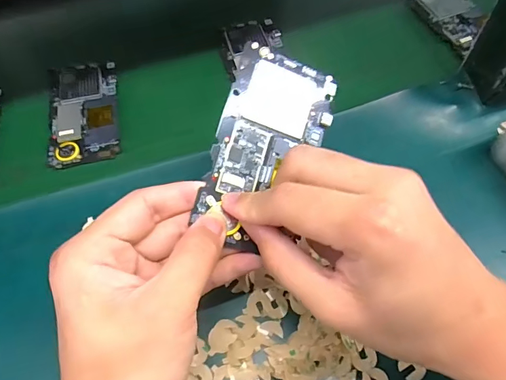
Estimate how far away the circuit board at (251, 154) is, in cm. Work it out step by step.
Edges: (306, 65), (226, 247)
Actual size ~ 12.1 cm
Size in the image = sqrt((306 - 226)**2 + (247 - 65)**2) = 199 px
Focal length ~ 410 px
Depth = focal length * actual size / size in the image = 410 * 12.1 / 199 = 24.9 cm
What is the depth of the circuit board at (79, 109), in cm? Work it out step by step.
Edges: (83, 64), (83, 164)
Actual size ~ 9.7 cm
Size in the image = 164 - 64 = 100 px
Depth = focal length * actual size / size in the image = 410 * 9.7 / 100 = 39.8 cm
